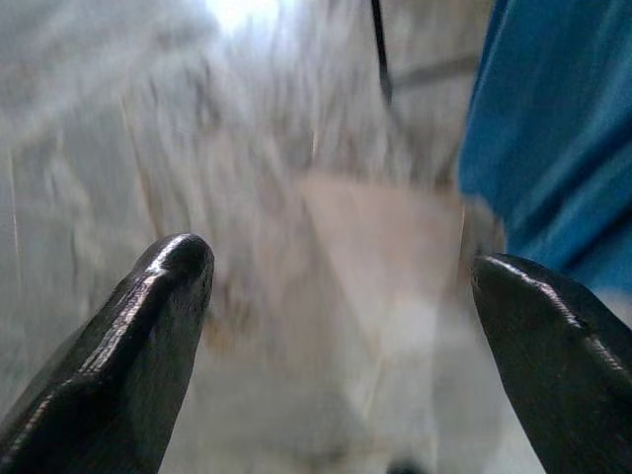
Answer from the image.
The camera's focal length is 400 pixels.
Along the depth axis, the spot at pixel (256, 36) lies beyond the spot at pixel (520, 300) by 87 centimeters.
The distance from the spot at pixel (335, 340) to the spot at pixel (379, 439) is 16 centimeters.
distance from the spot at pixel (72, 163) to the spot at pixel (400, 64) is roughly 76 centimeters
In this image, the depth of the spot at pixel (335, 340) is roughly 65 centimeters.
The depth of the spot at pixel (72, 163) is 90 centimeters.
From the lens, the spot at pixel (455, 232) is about 69 centimeters away.
